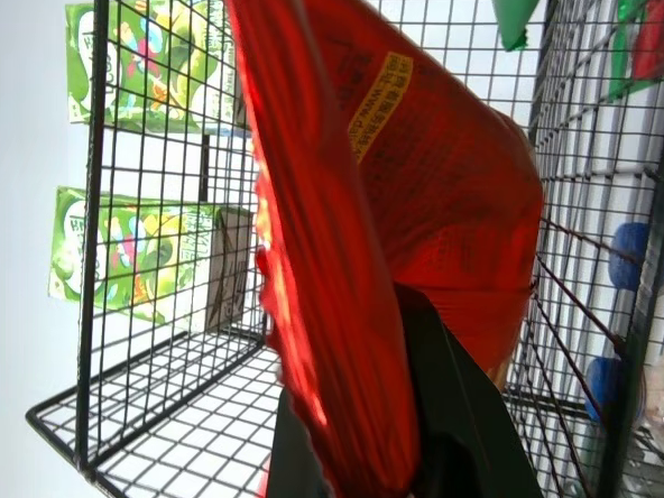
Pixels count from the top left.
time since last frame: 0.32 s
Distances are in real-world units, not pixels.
Distance between point 486,172 and point 426,132 please
Round it. Reply in plain English.
The Euclidean distance from point 486,172 to point 426,132 measures 2cm.
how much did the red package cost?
can't tell from the photo.
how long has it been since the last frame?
0.32 s
Say which is more distant from the camera: point 481,407 or point 449,128. Reply in plain English.
Between point 481,407 and point 449,128, the more distant from the lens is point 449,128.
Identify the one closer to the camera: point 477,405 or the red chip bag at 420,199. Reply in plain English.
Between point 477,405 and the red chip bag at 420,199, the one closer to the camera is point 477,405.
Let me check the distance from point 408,113 to the red chip bag at 420,199. Round it. Reply in plain English.
The straight-line distance between point 408,113 and the red chip bag at 420,199 is 2cm.
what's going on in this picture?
a dark gripper is at a shiny red plastic package inside a black wire basket or rack, with green drink cartons and a few other items around it.
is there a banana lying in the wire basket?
no, there's no banana in view.
